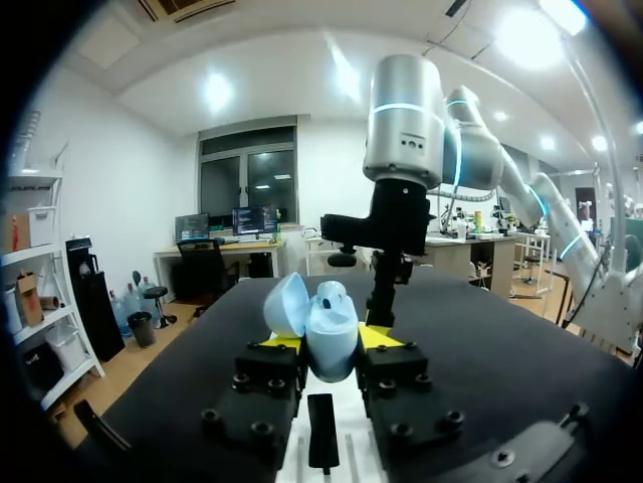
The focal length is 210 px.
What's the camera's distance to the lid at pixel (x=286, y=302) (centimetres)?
9.1cm, roughly.
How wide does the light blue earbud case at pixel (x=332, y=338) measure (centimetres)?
It measures about 2.4cm.
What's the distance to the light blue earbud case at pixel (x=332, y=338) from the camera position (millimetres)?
Looks like 86mm.
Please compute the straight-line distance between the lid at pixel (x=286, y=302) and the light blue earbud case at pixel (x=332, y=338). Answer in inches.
They're about 1.0in apart.
